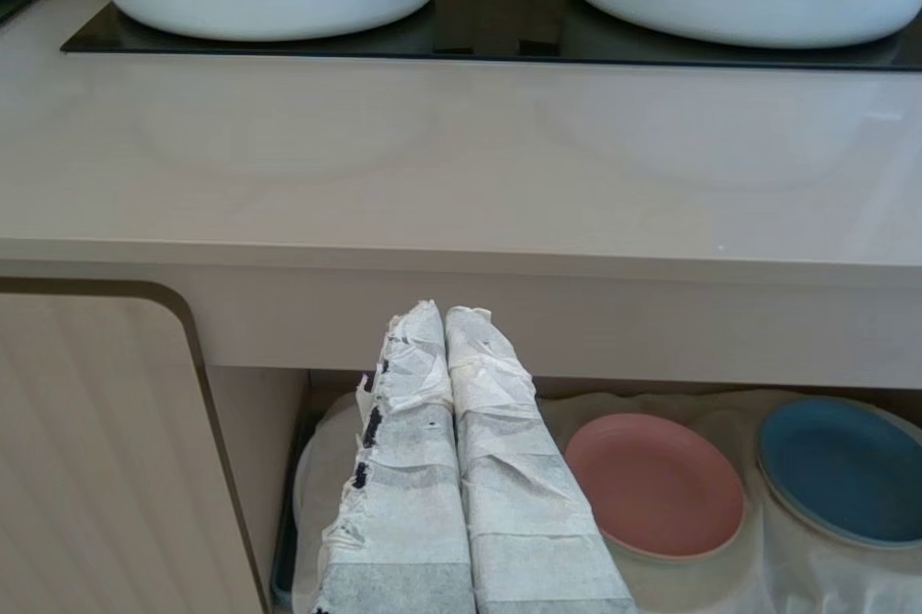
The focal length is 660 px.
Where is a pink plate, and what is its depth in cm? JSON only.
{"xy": [652, 485], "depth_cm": 75.9}
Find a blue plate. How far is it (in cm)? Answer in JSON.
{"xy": [850, 470], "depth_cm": 76.1}
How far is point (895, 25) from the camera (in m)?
0.569
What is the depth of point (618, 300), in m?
0.382
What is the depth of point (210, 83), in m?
0.515
